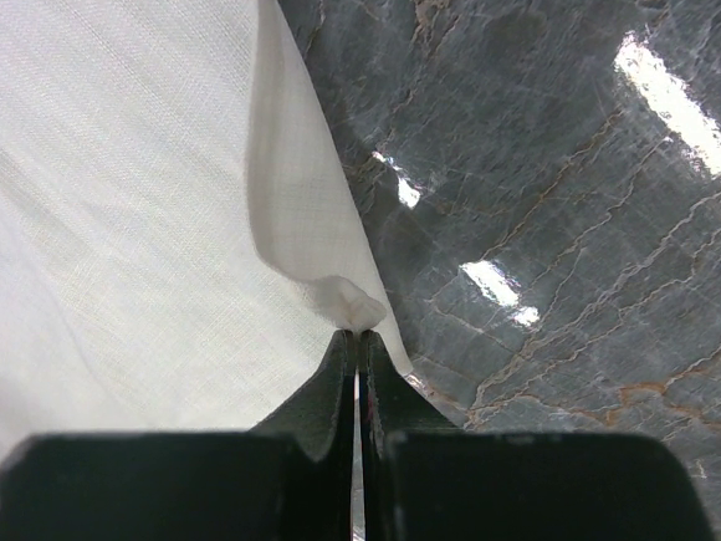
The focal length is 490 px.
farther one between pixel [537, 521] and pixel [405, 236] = pixel [405, 236]
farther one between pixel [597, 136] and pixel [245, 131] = pixel [245, 131]
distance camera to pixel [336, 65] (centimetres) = 13.9
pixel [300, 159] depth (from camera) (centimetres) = 15.7
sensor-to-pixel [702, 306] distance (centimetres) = 13.9
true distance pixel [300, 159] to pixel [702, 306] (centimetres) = 12.9
